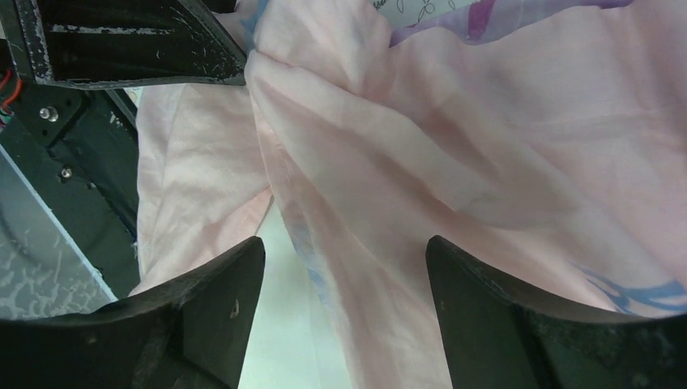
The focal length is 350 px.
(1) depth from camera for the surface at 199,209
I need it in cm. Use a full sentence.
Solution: The range from the camera to the surface at 199,209 is 18.4cm.
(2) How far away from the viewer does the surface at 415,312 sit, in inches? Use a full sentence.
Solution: Looking through the camera, the surface at 415,312 is about 6.4in away.
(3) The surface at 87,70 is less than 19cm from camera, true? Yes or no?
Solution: Yes
